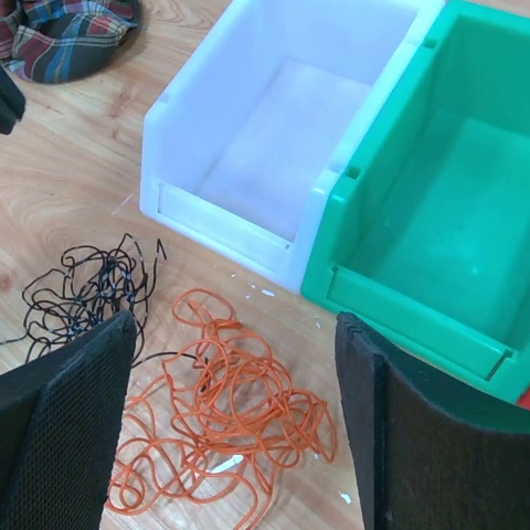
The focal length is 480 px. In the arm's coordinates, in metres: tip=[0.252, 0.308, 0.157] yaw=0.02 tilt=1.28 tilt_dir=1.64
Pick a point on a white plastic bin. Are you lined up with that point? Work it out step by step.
White plastic bin: pixel (261, 116)
Spot straight below the gripper: (291, 392)
Offset right in the image: about -0.015 m
Offset up in the image: about 0.199 m
Image right, in the arm's axes = (cos(yaw), sin(yaw)) = (cos(0.02), sin(0.02)) = (1.000, 0.020)
Image up, in the arm's axes = (-sin(yaw), cos(yaw)) = (-0.020, 1.000)
Move = offset right * image right + offset up * image up = -0.015 * (1.000, 0.020) + 0.199 * (-0.020, 1.000) = (-0.019, 0.199) m
Goal = tip + move = (0.252, 0.308) + (-0.019, 0.199) = (0.233, 0.507) m
Distance to move = sqrt((-0.019)^2 + 0.199^2) = 0.200 m
Lined up (within 0.02 m)? 0.200 >= 0.02, so no
